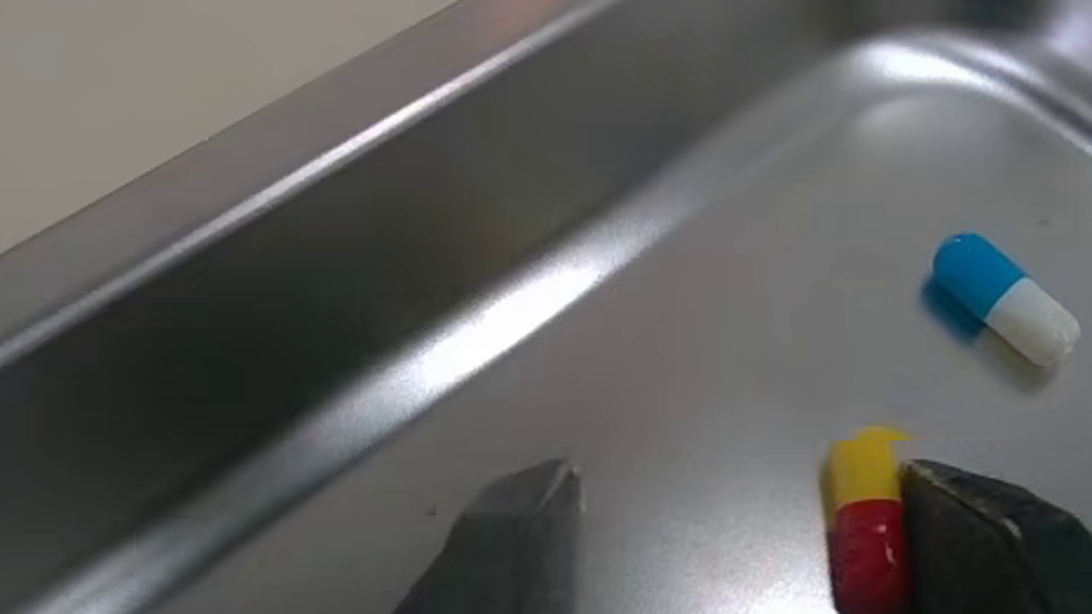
How far is the blue-white capsule seen at (x=976, y=273) from where the picture was taken? No need to be exact.
112 millimetres

How far does the blue-white capsule seen at (x=976, y=273) extend at its longest? No need to be exact.
19 millimetres

If you stretched a string from the blue-white capsule seen at (x=976, y=273) straight to the red-yellow capsule seen at (x=872, y=577), how long would it be? No need to be exact.
41 millimetres

